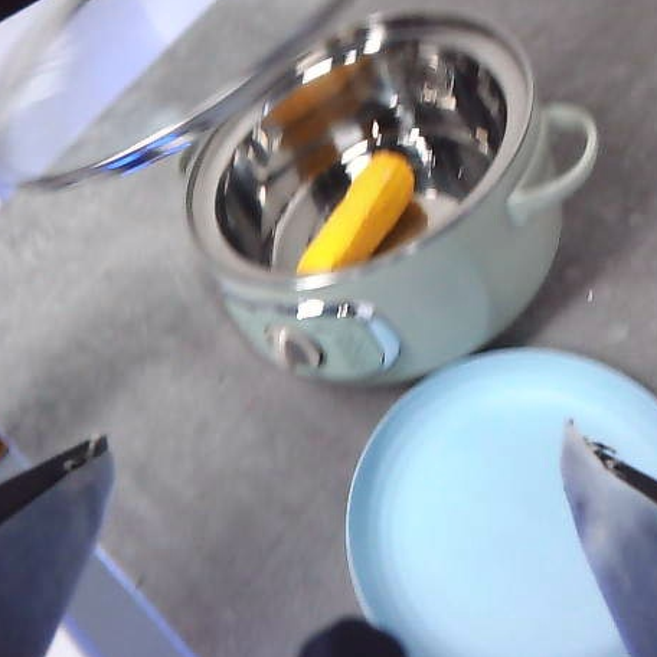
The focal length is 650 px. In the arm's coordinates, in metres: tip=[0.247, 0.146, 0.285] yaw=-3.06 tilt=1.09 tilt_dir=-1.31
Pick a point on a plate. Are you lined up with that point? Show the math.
Plate: pixel (503, 504)
Where the gripper would land if lowered vertically: below the picture
Gap right in the picture: about 0.014 m
Gap up in the picture: about 0.099 m
Picture right, in the arm's axes = (cos(yaw), sin(yaw)) = (cos(-3.06), sin(-3.06)) = (-0.997, -0.082)
Picture up, in the arm's axes = (-sin(yaw), cos(yaw)) = (0.082, -0.997)
Move = gap right * picture right + gap up * picture up = 0.014 * (-0.997, -0.082) + 0.099 * (0.082, -0.997) = (-0.006, -0.100) m
New position = tip + move = (0.247, 0.146) + (-0.006, -0.100) = (0.241, 0.046) m
Length of the move = sqrt((-0.006)^2 + (-0.100)^2) = 0.100 m
Lined up (within 0.02 m)? 0.100 >= 0.02, so no
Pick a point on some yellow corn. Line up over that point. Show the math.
Yellow corn: pixel (360, 211)
Where the gripper would land if lowered vertically: below the picture
Gap right in the picture: about -0.044 m
Gap up in the picture: about 0.287 m
Picture right, in the arm's axes = (cos(yaw), sin(yaw)) = (cos(-3.06), sin(-3.06)) = (-0.997, -0.082)
Picture up, in the arm's axes = (-sin(yaw), cos(yaw)) = (0.082, -0.997)
Move = gap right * picture right + gap up * picture up = -0.044 * (-0.997, -0.082) + 0.287 * (0.082, -0.997) = (0.067, -0.283) m
New position = tip + move = (0.247, 0.146) + (0.067, -0.283) = (0.314, -0.137) m
Length of the move = sqrt(0.067^2 + (-0.283)^2) = 0.291 m
Lined up to begin with (within 0.02 m)? 0.291 >= 0.02, so no
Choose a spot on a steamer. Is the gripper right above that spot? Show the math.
Steamer: pixel (448, 307)
Where the gripper would land if lowered vertically: below the picture
Gap right in the picture: about 0.006 m
Gap up in the picture: about 0.189 m
Picture right, in the arm's axes = (cos(yaw), sin(yaw)) = (cos(-3.06), sin(-3.06)) = (-0.997, -0.082)
Picture up, in the arm's axes = (-sin(yaw), cos(yaw)) = (0.082, -0.997)
Move = gap right * picture right + gap up * picture up = 0.006 * (-0.997, -0.082) + 0.189 * (0.082, -0.997) = (0.010, -0.189) m
New position = tip + move = (0.247, 0.146) + (0.010, -0.189) = (0.257, -0.043) m
Length of the move = sqrt(0.010^2 + (-0.189)^2) = 0.189 m
Lined up (within 0.02 m)? 0.189 >= 0.02, so no
